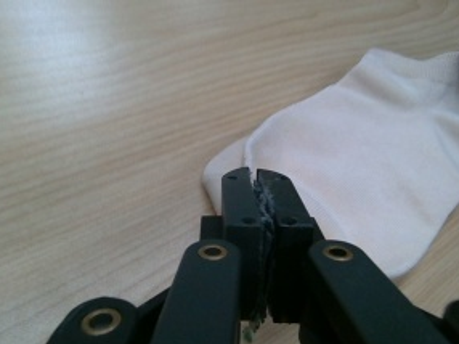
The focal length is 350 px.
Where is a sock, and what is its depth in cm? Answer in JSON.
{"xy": [384, 148], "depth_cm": 16.4}
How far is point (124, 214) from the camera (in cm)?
12.9
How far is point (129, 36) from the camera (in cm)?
19.1
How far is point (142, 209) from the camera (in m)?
0.132
